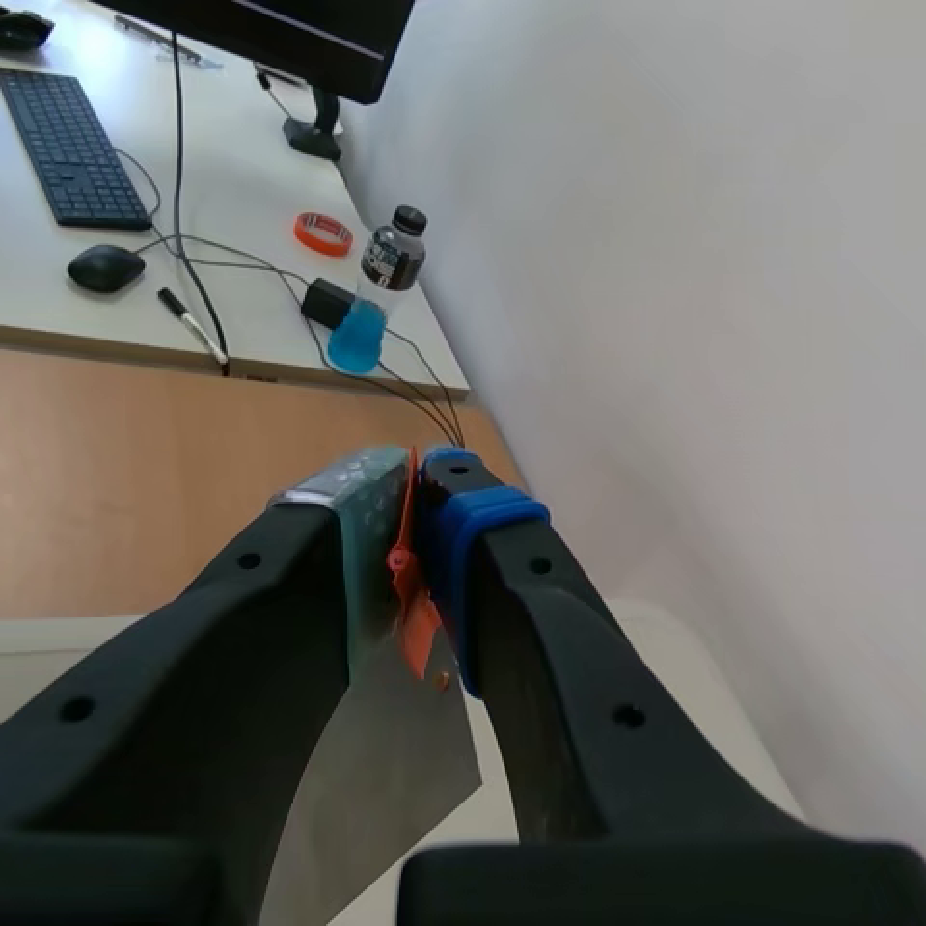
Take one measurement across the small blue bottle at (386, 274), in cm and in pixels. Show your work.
Real size ~ 23.0 cm
Endpoints: (345, 371), (415, 208)
Size in the image = sqrt((415 - 345)**2 + (371 - 208)**2) = 177 px
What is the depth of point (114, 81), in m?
1.26
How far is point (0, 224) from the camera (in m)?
0.88
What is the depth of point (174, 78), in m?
1.38
